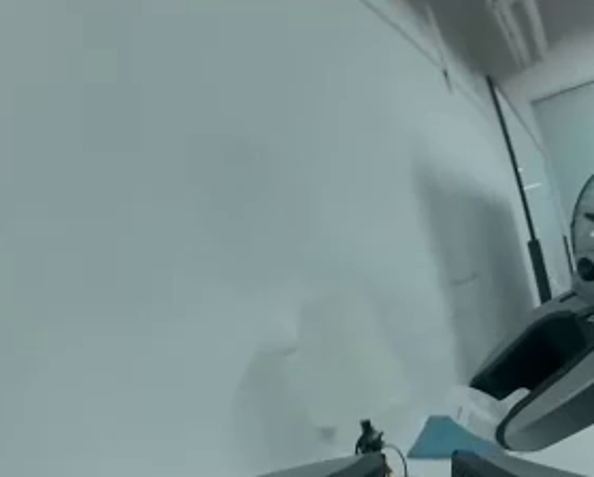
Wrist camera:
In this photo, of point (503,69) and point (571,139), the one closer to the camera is point (571,139).
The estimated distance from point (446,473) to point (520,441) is 50.2 cm.
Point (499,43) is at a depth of 236.3 cm.
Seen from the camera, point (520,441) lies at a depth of 11.7 cm.
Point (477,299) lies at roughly 111.0 cm from the camera.
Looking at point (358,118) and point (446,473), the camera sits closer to point (446,473).
